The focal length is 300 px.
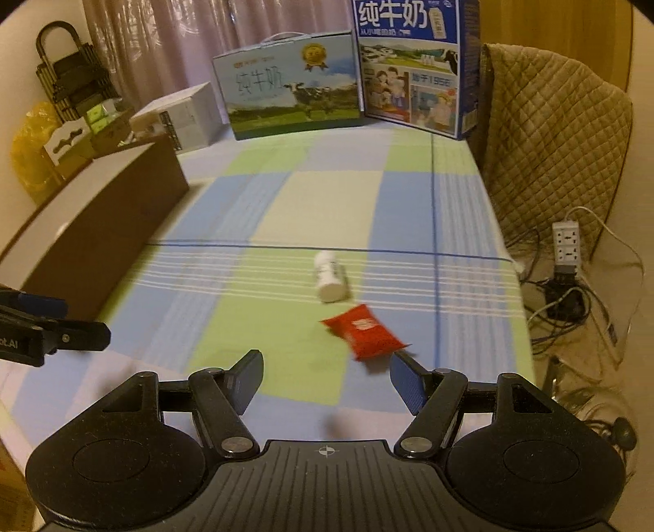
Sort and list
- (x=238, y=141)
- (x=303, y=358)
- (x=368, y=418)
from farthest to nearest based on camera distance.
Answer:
(x=238, y=141) → (x=303, y=358) → (x=368, y=418)

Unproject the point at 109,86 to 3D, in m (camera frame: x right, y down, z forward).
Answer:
(-1.473, -1.314, 1.338)

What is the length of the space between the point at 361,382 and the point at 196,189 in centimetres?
43.9

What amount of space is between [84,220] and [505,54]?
29.65 inches

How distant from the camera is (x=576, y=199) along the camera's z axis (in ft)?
1.811

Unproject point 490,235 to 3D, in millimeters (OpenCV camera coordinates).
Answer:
(194, -55, 325)

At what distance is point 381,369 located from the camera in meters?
0.243

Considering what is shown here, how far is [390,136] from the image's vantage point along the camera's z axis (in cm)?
52.0

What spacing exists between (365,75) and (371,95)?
4.6cm

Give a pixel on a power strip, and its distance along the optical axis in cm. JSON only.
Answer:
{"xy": [565, 246], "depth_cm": 58.4}

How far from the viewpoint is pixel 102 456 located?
4.2 cm

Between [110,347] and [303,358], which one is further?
[110,347]

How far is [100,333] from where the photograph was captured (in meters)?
0.164

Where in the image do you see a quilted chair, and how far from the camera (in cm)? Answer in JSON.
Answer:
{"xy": [547, 139], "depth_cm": 48.4}

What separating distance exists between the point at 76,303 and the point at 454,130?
656mm

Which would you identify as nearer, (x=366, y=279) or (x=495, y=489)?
(x=495, y=489)

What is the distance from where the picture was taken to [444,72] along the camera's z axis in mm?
405

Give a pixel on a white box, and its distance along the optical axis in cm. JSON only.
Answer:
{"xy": [181, 116], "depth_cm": 54.9}

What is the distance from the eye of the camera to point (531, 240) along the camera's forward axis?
67.6 cm

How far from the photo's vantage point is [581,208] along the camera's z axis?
21.99 inches
